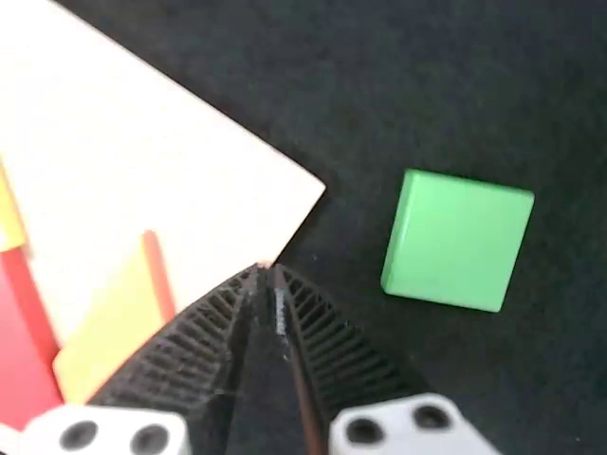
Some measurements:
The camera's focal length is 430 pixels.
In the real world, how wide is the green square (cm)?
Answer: 3.7 cm
